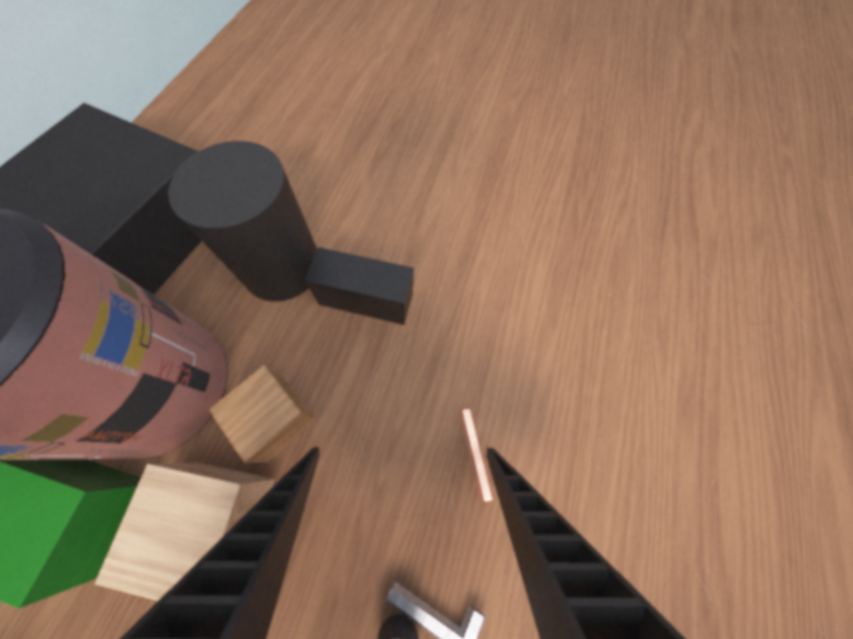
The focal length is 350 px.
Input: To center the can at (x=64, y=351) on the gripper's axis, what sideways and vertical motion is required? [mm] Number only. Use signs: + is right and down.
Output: (-98, -65)
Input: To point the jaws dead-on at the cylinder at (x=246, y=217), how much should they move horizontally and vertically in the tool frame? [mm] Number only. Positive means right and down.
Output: (-67, -104)
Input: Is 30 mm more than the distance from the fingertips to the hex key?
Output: no
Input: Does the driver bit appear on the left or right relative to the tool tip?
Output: right
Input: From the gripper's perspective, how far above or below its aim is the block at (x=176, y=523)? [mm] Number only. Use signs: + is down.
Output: +11
